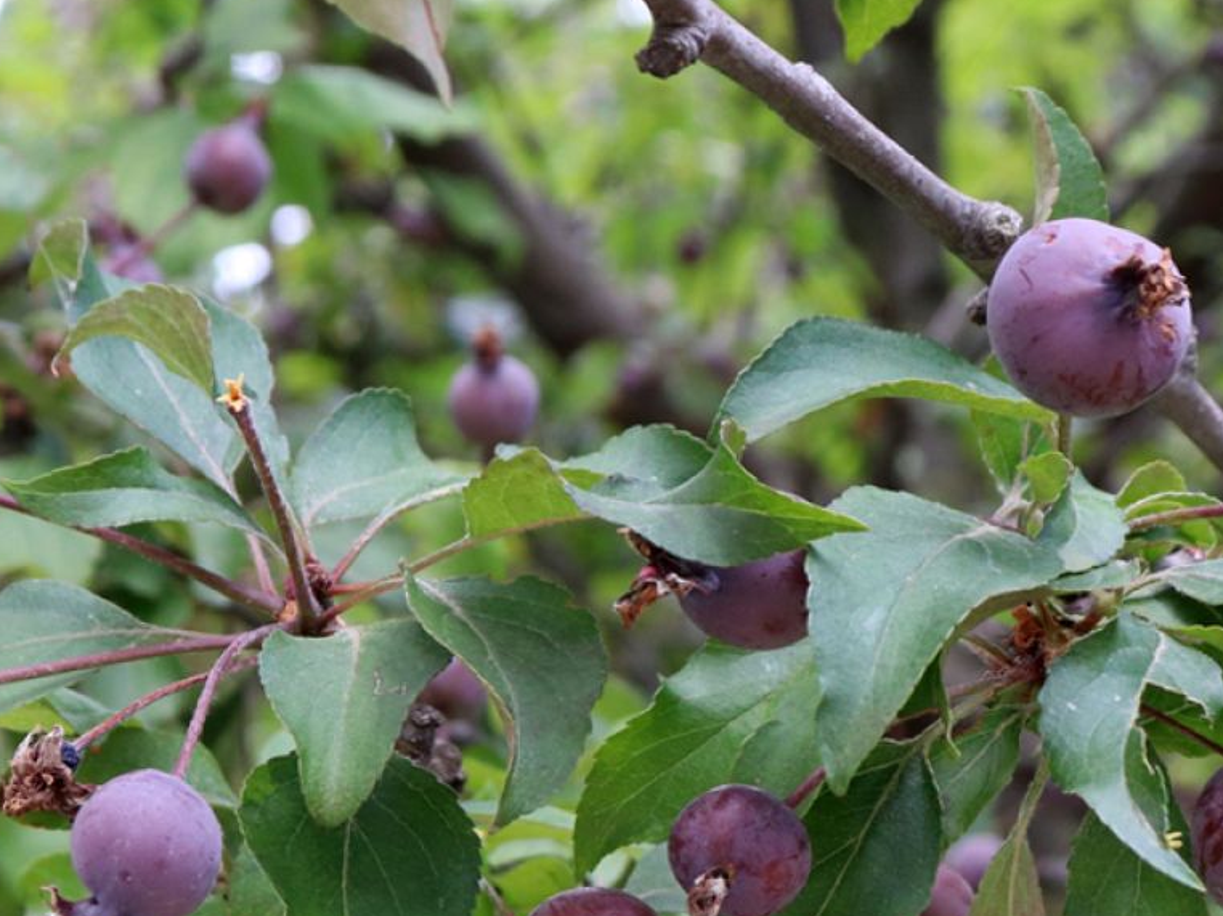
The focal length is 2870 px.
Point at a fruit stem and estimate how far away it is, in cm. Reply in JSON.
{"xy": [100, 535], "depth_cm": 32.5}
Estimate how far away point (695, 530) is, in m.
0.28
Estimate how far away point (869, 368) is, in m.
0.30
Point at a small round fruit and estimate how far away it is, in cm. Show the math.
Pixel: (1088, 316)
Opposite edges: (1000, 268), (1178, 366)
Size in the image = √((1178 - 1000)² + (366 - 268)²) = 203 px
Real size ≈ 2.1 cm
Depth = focal length · real size / size in the image = 2870 · 2.1 / 203 = 29.7 cm
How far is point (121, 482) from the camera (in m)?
0.32
